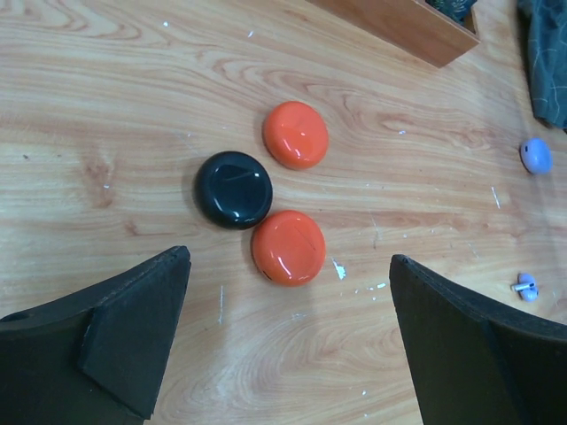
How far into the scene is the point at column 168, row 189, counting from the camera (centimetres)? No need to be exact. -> 20
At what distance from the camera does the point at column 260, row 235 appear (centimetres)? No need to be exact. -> 21
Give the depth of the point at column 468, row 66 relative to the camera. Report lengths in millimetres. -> 435
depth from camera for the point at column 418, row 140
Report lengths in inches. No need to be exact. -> 14
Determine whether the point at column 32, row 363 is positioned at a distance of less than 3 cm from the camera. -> no
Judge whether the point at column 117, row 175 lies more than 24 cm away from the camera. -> no
